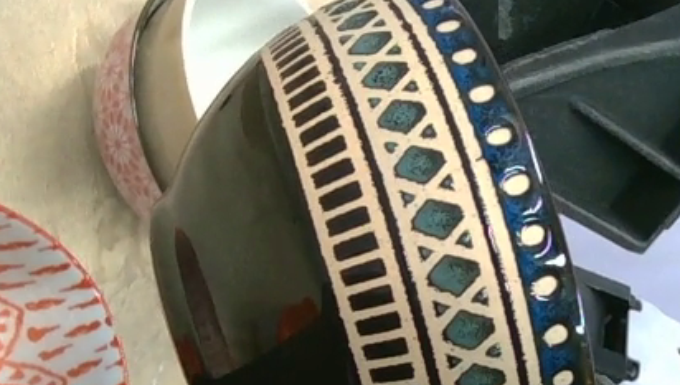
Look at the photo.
Estimate the extra distance from the camera to pixel (20,147) compared with pixel (416,220).
7.3 in.
How much distance separates the camera from pixel (388,342)?
3.9 in.
Guess how far pixel (453,293) is from the lens.
3.8 in.
